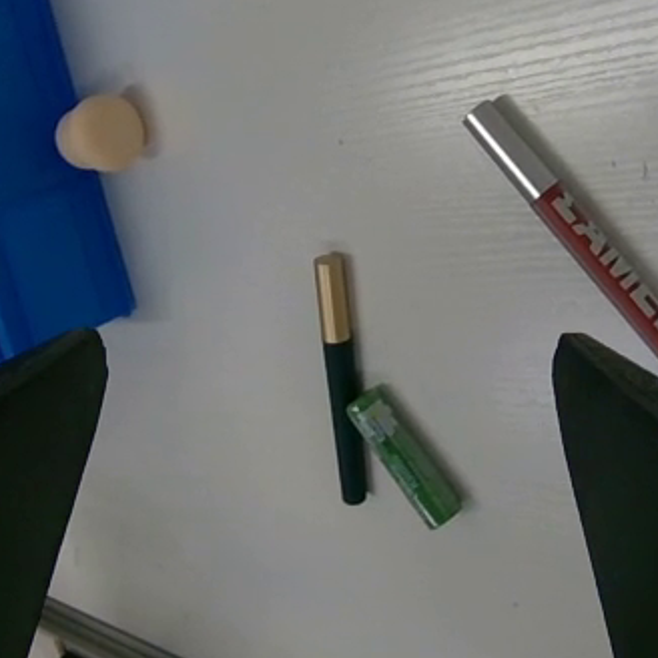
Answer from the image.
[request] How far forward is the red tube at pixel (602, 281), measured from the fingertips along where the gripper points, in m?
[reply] Approximately 0.084 meters
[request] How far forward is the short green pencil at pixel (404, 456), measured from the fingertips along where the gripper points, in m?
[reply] Approximately 0.076 meters
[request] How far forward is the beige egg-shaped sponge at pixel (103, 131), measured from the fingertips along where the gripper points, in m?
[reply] Approximately 0.225 meters
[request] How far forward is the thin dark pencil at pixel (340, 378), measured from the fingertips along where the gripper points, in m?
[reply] Approximately 0.109 meters
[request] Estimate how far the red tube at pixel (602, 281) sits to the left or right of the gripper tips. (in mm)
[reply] Right: 90 millimeters
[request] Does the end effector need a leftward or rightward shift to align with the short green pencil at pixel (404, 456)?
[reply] Right
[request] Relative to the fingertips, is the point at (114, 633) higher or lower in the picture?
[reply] Lower
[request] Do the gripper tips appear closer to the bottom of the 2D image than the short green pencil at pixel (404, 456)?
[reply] No
